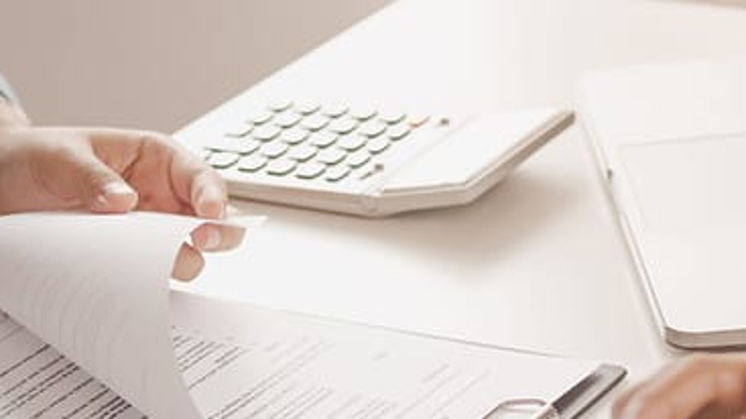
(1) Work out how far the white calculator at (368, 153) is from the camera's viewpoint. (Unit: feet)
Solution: 4.3
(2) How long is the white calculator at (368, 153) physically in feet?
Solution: 0.6
